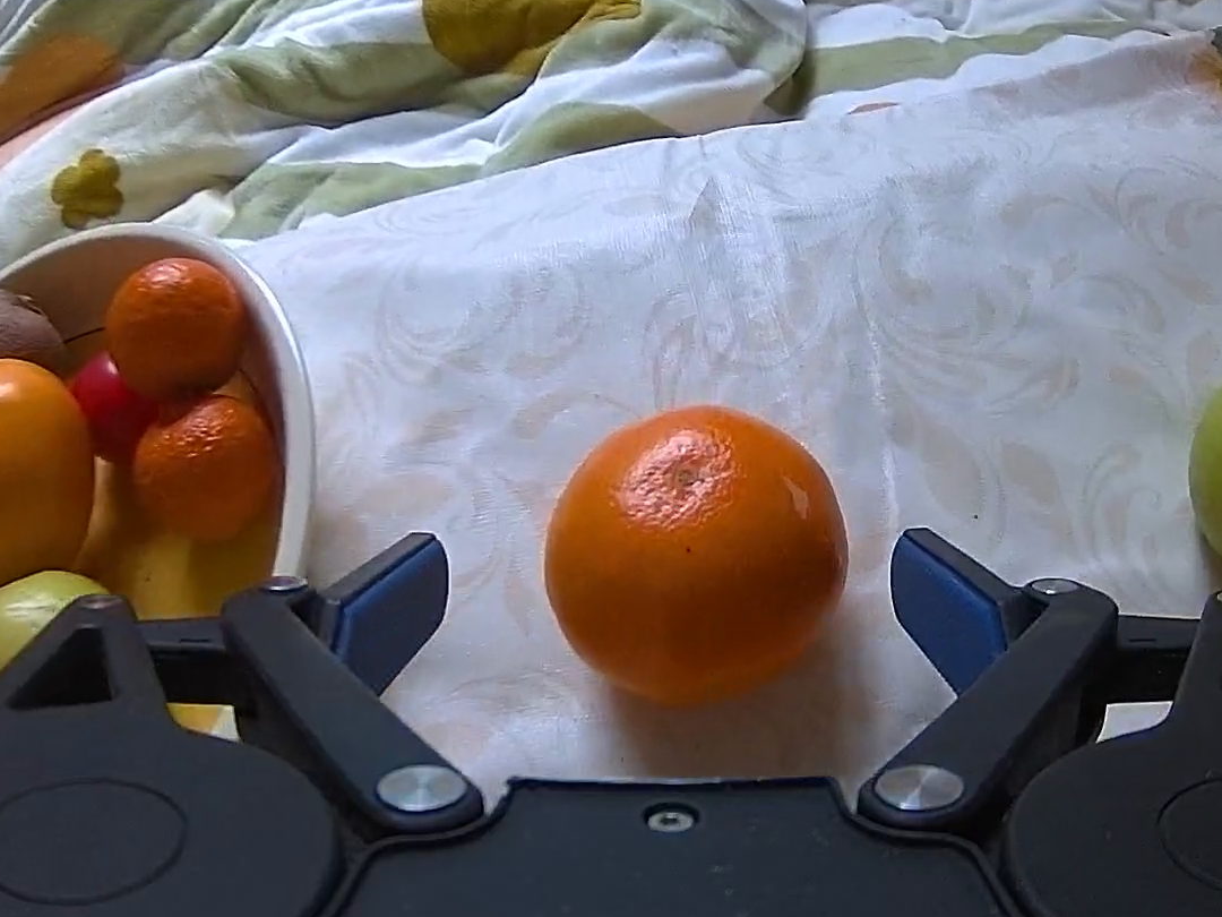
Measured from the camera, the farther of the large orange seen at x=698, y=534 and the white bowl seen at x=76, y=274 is the white bowl.
